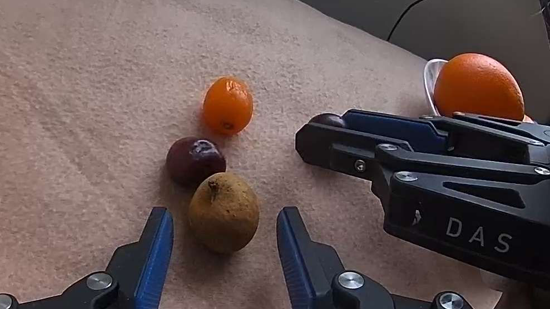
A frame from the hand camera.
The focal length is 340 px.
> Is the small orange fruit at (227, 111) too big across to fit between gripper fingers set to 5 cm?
no
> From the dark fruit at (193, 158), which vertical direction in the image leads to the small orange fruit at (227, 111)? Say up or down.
up
